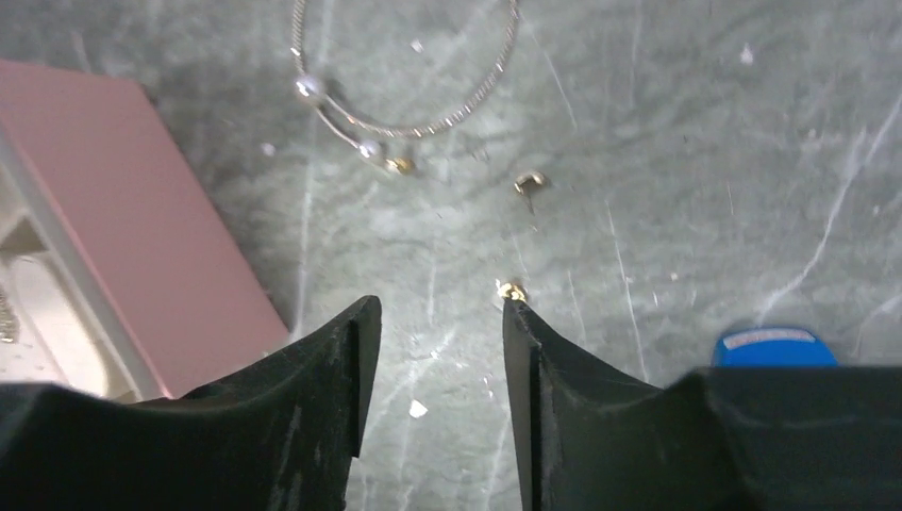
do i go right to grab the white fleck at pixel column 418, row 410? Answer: no
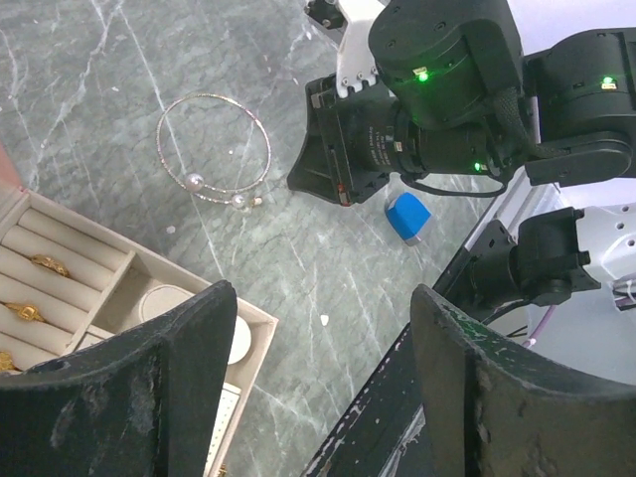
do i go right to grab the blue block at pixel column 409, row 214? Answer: yes
